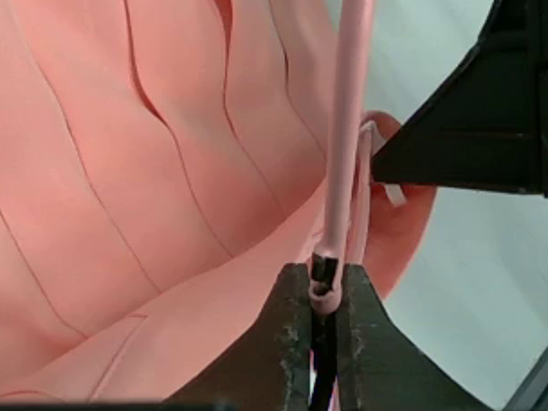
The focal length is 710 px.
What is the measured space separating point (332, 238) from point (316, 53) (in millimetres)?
282

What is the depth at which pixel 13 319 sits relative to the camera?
24.4 centimetres

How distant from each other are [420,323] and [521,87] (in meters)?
0.158

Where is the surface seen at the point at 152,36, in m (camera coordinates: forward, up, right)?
(0.314, 0.074, -0.053)

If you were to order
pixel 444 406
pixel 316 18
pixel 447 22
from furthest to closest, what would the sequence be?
pixel 447 22
pixel 316 18
pixel 444 406

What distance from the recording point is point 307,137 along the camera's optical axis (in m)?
0.363

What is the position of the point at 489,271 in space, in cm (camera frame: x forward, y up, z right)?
(42.7, -4.1, 13.3)

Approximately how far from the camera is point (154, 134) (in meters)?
0.304

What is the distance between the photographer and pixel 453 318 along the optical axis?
392mm

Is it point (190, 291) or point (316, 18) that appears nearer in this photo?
point (190, 291)

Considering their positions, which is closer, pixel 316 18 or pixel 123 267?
pixel 123 267

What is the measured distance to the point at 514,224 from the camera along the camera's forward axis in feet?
1.510

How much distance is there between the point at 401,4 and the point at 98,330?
325 mm

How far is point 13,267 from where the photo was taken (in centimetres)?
24.8

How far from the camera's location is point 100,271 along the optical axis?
0.887ft

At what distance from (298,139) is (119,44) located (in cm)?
10.1

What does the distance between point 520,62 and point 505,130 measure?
0.027m

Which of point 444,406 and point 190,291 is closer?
point 444,406

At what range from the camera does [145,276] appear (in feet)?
0.918

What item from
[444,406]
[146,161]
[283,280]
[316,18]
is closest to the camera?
[444,406]

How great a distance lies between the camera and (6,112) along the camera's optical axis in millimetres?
246

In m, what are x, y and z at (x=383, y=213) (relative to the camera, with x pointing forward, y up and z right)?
(0.326, -0.004, 0.051)

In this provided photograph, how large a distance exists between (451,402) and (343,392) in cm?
1.3
